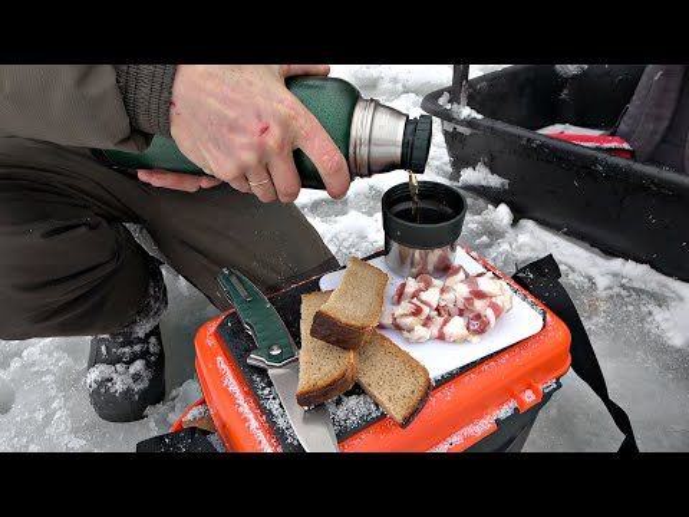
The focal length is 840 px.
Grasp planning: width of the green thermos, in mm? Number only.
103
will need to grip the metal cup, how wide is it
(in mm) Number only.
79
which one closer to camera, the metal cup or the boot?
metal cup
